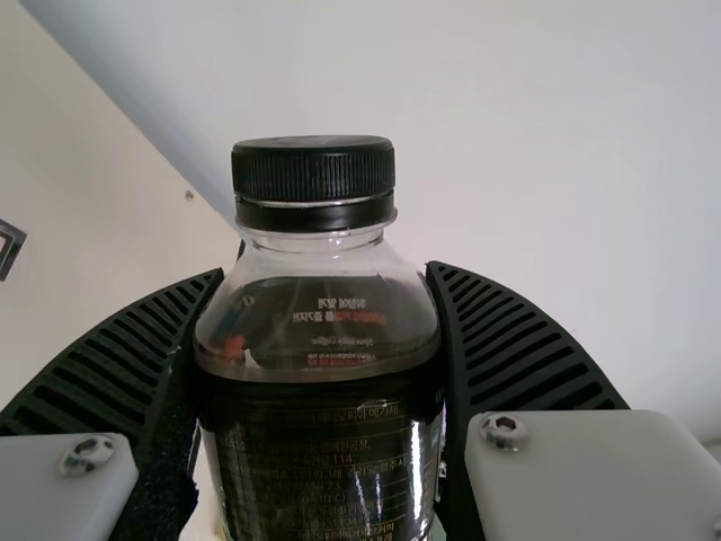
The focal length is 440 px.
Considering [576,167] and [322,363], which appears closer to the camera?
[322,363]

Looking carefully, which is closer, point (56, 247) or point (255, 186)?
point (255, 186)

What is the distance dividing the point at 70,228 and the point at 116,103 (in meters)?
0.17

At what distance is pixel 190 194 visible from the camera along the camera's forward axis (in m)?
0.65

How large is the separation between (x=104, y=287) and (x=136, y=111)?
0.23 m

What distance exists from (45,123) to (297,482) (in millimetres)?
495

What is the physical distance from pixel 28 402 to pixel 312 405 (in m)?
0.05

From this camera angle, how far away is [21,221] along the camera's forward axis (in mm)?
414

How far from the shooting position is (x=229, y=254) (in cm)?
74.7

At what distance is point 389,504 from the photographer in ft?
0.30

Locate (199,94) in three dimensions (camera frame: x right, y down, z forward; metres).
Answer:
(-0.214, -0.225, 0.580)

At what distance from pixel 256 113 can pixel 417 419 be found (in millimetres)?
586

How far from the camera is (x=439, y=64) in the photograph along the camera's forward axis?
0.53 metres

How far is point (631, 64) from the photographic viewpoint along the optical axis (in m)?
0.50

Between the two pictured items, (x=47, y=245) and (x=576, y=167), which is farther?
(x=576, y=167)

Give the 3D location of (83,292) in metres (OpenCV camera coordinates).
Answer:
(-0.304, 0.032, 0.477)

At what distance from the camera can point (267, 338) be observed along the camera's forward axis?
0.290 ft

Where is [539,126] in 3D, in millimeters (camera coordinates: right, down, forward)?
(234, -179, 573)

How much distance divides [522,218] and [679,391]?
2.428ft

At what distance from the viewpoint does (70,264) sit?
463 millimetres

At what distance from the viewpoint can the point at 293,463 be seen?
0.281ft

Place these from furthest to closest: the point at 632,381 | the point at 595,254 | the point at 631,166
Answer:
the point at 632,381 → the point at 595,254 → the point at 631,166

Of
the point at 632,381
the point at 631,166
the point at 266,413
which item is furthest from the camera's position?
the point at 632,381
